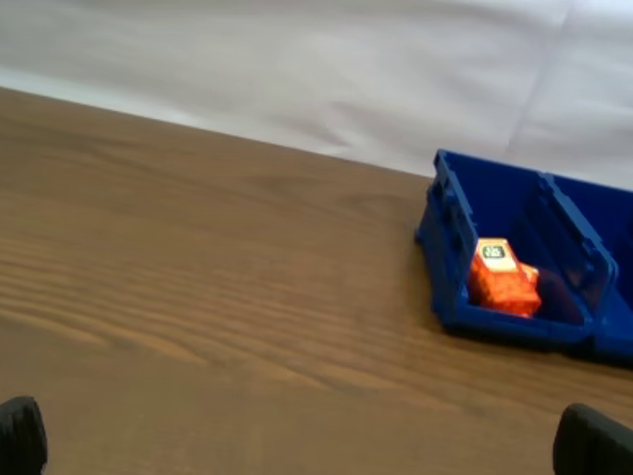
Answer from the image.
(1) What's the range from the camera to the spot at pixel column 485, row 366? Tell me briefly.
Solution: Approximately 37.0 cm.
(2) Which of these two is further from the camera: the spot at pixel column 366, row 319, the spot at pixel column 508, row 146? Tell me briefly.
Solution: The spot at pixel column 508, row 146, it's more distant.
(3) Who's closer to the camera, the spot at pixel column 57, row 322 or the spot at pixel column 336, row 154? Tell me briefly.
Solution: the spot at pixel column 57, row 322
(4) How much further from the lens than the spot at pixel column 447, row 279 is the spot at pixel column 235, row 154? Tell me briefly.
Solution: It's 18.8 cm farther away.
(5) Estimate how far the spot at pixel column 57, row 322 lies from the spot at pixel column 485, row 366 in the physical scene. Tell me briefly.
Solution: Roughly 28.4 cm in a straight line.
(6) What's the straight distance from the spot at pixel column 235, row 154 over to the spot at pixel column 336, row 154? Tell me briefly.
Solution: Roughly 11.9 cm.
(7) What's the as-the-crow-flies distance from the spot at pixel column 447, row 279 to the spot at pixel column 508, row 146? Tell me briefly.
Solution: Roughly 27.0 cm.
